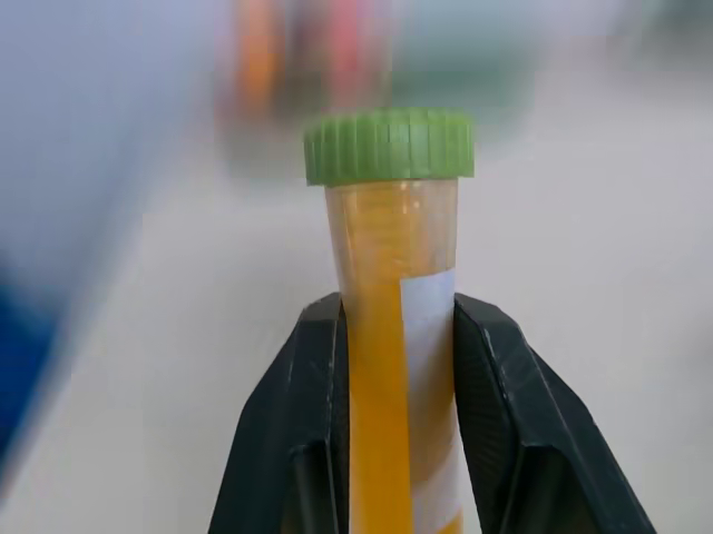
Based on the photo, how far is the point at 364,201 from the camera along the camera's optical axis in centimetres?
7.9

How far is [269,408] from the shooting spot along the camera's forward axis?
0.06 m

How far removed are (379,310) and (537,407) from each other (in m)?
0.03

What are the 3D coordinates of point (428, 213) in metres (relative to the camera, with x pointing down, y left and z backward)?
(-0.010, -0.013, -0.079)

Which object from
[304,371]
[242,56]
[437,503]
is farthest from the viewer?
[242,56]

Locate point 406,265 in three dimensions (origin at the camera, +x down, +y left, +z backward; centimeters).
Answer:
(-0.1, -0.9, -8.0)

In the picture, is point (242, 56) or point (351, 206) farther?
point (242, 56)

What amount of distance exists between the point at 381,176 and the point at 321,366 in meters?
0.03

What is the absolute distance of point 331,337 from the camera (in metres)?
0.07

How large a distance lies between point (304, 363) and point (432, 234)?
33 mm

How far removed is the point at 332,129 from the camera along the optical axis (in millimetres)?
78

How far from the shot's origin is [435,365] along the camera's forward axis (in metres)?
0.08

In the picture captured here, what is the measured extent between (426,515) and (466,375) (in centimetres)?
3.7

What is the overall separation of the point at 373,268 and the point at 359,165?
0.02 m

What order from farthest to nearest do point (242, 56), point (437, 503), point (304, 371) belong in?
point (242, 56)
point (437, 503)
point (304, 371)

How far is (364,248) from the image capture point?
81 millimetres

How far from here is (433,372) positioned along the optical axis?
8.4 cm

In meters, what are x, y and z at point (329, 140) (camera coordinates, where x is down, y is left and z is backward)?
(-0.023, 0.005, -0.078)

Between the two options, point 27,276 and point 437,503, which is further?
point 27,276

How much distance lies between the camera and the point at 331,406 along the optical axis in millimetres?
62

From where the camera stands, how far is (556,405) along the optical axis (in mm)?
62

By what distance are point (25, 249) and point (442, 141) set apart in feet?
3.02
